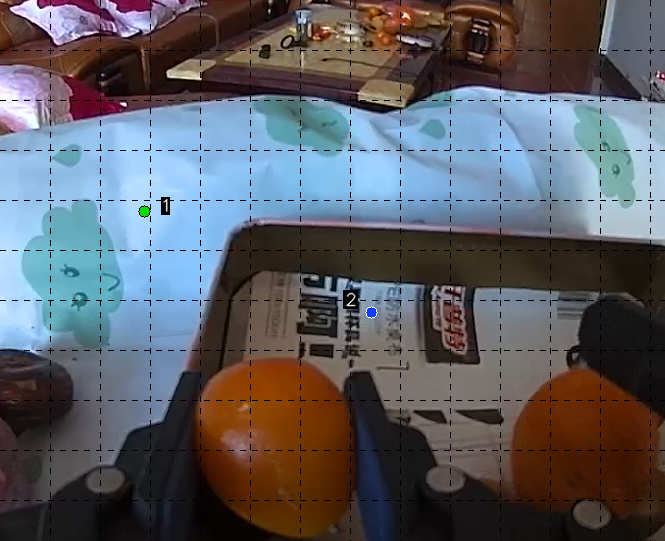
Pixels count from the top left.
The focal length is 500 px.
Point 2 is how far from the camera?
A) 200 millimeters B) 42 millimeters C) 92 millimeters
A
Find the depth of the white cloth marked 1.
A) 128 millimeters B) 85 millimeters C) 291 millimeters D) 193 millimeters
D
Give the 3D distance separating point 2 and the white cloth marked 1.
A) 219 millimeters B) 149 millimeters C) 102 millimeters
C
